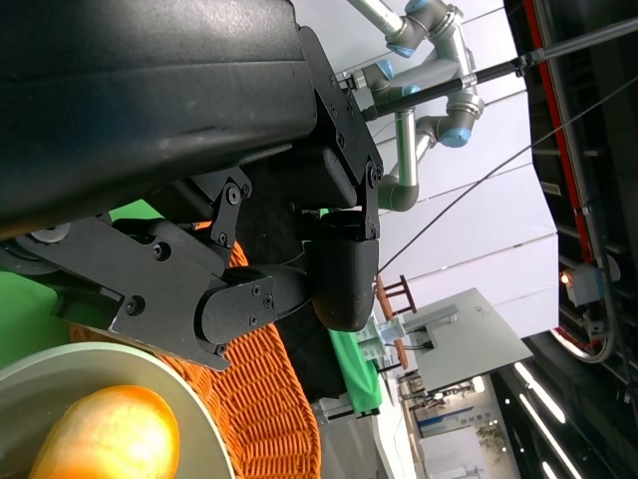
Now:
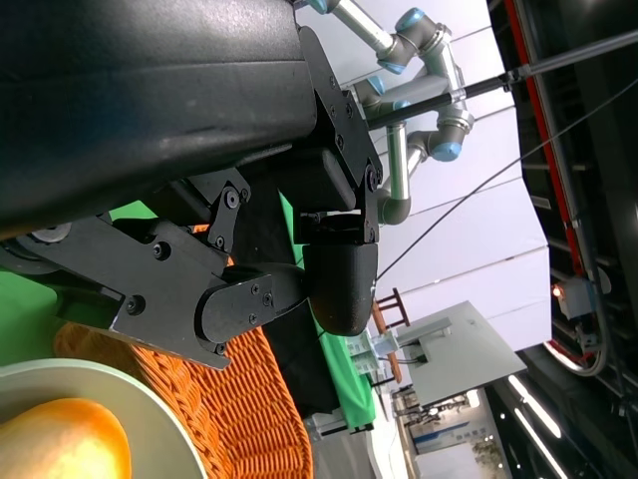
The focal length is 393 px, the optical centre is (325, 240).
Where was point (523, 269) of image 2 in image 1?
[532, 256]
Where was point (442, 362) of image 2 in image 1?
[448, 349]
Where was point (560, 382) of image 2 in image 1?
[566, 368]
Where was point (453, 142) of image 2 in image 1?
[462, 127]
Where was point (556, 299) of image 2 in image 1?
[564, 286]
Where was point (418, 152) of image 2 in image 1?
[426, 137]
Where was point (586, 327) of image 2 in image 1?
[594, 315]
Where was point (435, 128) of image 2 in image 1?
[444, 113]
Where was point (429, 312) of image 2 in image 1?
[436, 299]
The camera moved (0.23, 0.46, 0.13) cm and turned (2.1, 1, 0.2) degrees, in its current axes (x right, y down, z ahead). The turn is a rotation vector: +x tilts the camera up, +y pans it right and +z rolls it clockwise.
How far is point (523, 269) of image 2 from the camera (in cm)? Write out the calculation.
Match in image 1: (532, 256)
Lens distortion: small
With the camera's turn undone = (532, 256) rotated by (-2.1, -1, -0.2) degrees = (524, 270)
Parallax in x = 524 - 523 = 1 px, too small to triangulate
Estimated depth ≈ 211.8 cm
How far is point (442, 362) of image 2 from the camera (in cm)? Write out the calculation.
Match in image 1: (448, 349)
Lens distortion: small
With the camera's turn undone = (448, 349) rotated by (-2.1, -1, -0.2) degrees = (442, 364)
Parallax in y = 364 - 362 = 2 px, too small to triangulate
Estimated depth ≈ 140.3 cm
